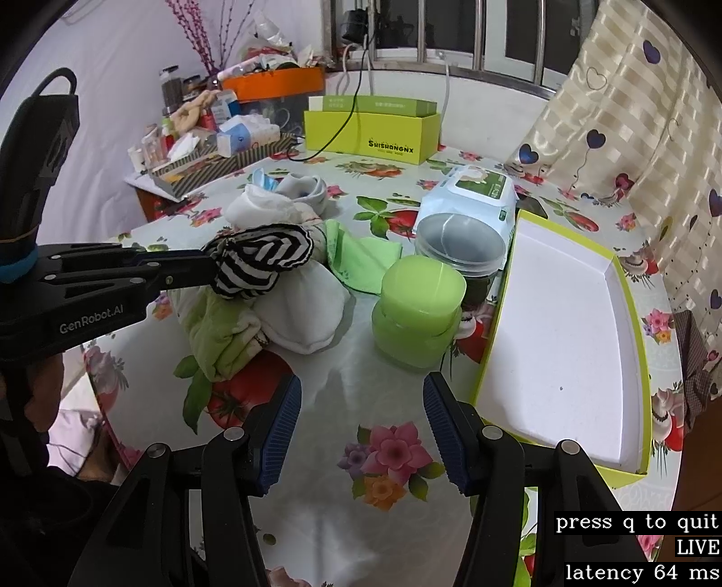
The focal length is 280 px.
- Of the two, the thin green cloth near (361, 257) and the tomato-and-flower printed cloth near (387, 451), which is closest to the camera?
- the tomato-and-flower printed cloth
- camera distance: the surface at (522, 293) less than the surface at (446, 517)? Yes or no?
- no
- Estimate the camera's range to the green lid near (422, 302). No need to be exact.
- 6 in
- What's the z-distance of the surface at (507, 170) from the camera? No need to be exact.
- 20 in
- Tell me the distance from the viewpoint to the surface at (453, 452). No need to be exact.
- 3 in
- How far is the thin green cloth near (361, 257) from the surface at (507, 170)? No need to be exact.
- 19 in
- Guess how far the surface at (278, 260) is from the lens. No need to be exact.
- 6 in
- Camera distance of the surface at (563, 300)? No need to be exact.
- 9 in
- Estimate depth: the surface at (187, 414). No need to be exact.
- 6 in
